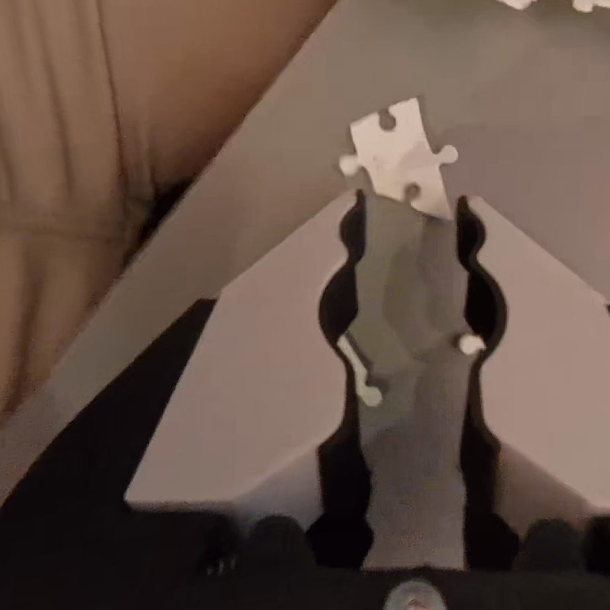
depth from camera for the point at (51, 466)
Give it in centimeters. A rough figure will do. -> 8 cm
Say the depth of the point at (39, 177). Give it in centimeters. A rough figure will do. -> 22 cm
Would you say the point at (599, 473) lies more than 3.7 cm from where the camera is? -> yes
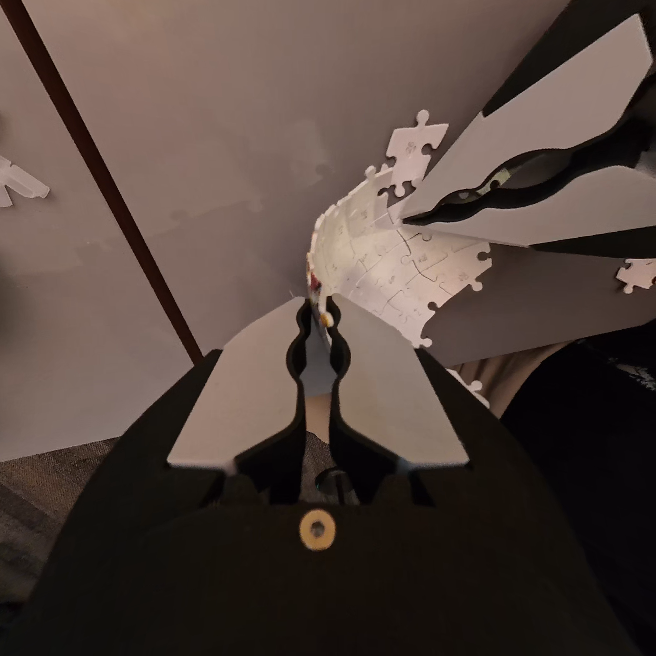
depth from camera for the point at (380, 455)
Give it in centimeters. A rough figure will do. -> 7 cm
Say the depth of the point at (39, 388). Give it in centimeters. A rough figure will do. -> 22 cm
Would you say the point at (444, 651) lies more than 9 cm from where the camera is? -> no
